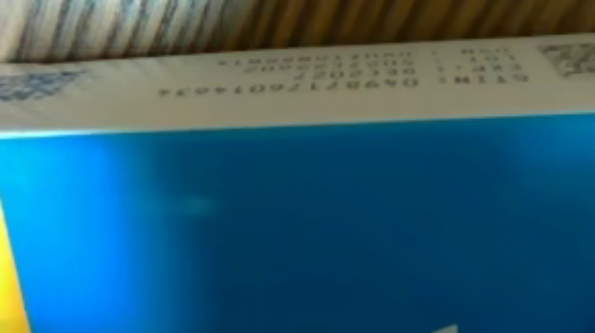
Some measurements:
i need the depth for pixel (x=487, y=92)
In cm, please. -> Maybe 5.1 cm.
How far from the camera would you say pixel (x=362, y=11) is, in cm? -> Approximately 7.6 cm.
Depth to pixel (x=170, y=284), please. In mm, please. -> It's roughly 51 mm from the lens.
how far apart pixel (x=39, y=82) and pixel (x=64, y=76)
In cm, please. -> It comes to 0.3 cm.
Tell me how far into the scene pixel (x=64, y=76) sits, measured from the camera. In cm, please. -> It's about 6.8 cm away.
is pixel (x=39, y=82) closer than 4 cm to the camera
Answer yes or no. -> no
